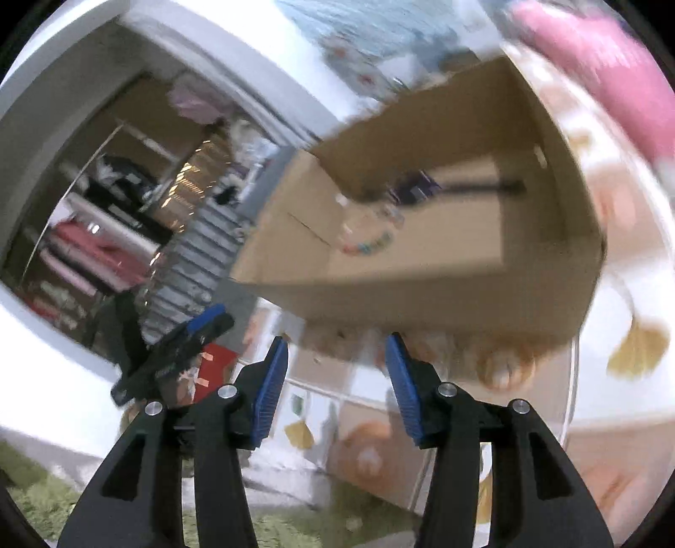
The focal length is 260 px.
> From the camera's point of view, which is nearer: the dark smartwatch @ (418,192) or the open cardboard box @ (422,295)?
open cardboard box
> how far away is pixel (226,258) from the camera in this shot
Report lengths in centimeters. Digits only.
251.2
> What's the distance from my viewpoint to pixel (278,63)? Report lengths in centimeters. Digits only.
127.3
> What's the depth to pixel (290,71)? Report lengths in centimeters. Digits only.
134.1
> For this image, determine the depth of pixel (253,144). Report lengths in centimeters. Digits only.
168.6
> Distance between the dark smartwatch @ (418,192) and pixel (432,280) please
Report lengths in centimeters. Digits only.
20.4
